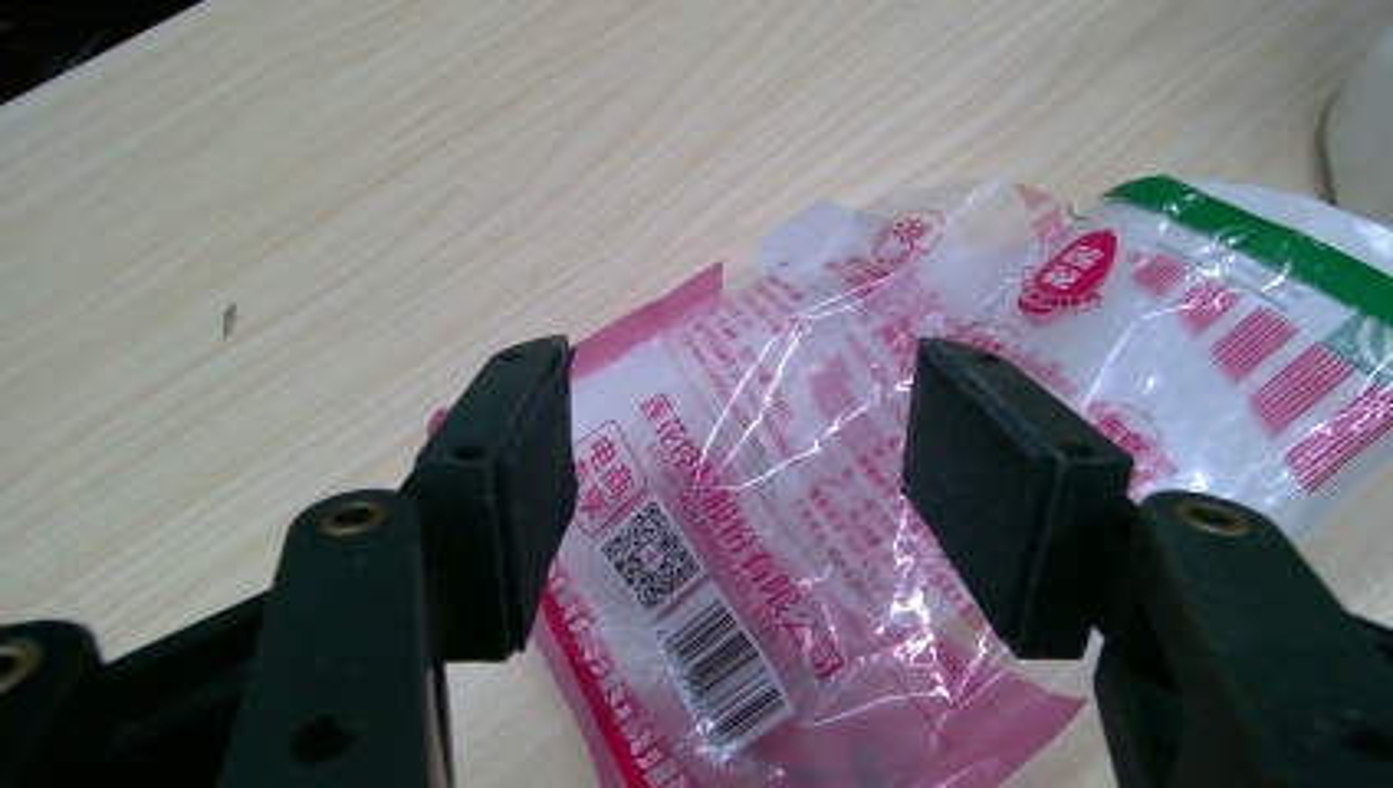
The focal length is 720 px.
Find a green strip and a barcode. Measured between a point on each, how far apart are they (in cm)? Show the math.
Green strip: at (1269, 241), depth ≈ 16.9 cm
Barcode: at (727, 684), depth ≈ 16.9 cm
Difference across the image ≈ 16.7 cm
Depth difference = 16.9 − 16.9 = 0.0 cm
Straight-line distance = √(difference across the image² + depth difference²) = √(16.7² + 0.0²) = 16.7 cm
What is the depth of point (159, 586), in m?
0.221
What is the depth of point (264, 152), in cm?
31.0
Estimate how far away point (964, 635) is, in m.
0.160
